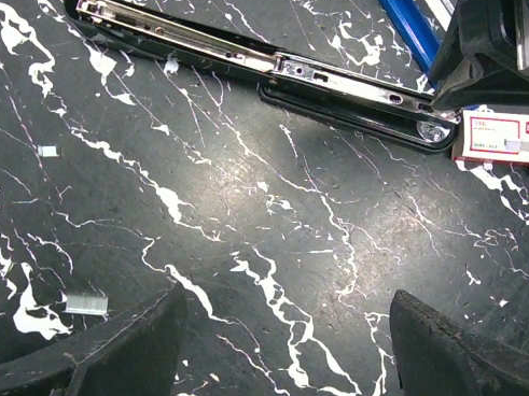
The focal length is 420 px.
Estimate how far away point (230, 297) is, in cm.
31.6
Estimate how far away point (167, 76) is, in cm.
30.6
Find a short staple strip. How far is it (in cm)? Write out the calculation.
Location: (87, 301)
Opposite edges: (66, 301), (107, 305)
Size in pixels = √((107 - 66)² + (305 - 301)²) = 41 px
Actual size ≈ 2.9 cm
Distance from the camera = focal length × actual size / size in pixels = 420 × 2.9 / 41 = 29.7 cm
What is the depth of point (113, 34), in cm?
28.6
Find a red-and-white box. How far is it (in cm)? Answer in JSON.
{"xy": [501, 133], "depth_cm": 32.6}
